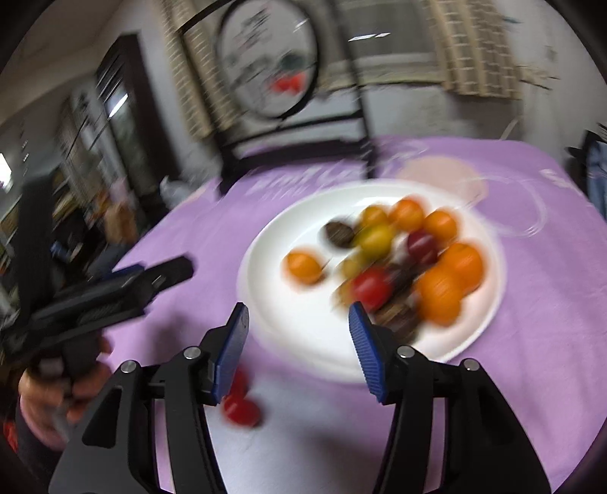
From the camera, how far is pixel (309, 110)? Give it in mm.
956mm
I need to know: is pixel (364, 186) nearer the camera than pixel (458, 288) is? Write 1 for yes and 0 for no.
0
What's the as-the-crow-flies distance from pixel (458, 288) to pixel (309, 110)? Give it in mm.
1061mm
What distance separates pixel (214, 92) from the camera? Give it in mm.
922mm
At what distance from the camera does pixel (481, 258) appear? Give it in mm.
148mm
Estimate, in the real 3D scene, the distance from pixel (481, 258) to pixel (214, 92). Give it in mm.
1247mm
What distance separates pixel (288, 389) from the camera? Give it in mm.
157mm
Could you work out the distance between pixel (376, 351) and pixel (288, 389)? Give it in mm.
113mm
